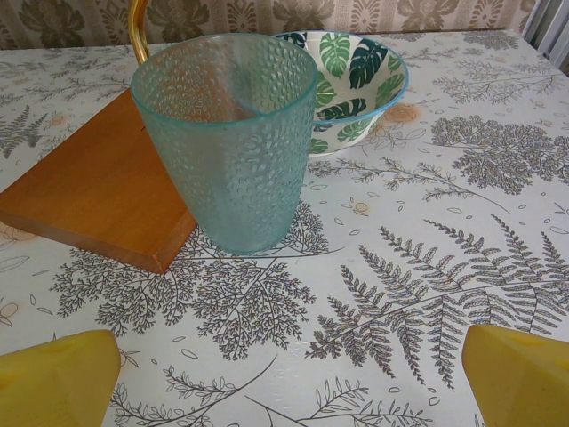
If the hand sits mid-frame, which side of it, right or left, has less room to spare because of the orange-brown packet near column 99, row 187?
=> left
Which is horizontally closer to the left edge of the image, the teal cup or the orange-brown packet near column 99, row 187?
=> the orange-brown packet
